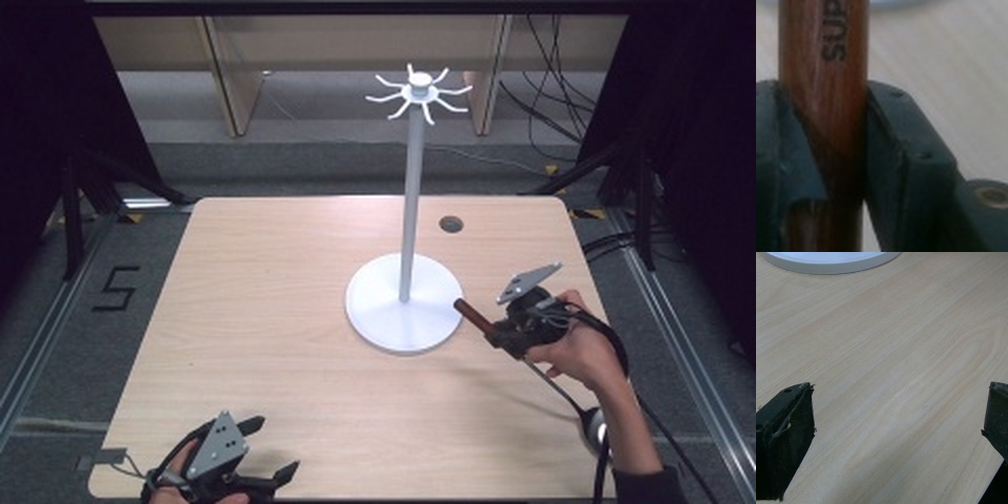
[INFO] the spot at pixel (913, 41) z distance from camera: 8.2 inches.
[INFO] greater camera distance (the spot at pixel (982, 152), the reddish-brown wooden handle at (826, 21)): The spot at pixel (982, 152).
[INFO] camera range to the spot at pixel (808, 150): 3.4 inches.
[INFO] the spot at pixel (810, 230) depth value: 3.6 inches.
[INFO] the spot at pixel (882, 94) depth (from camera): 3.8 inches.
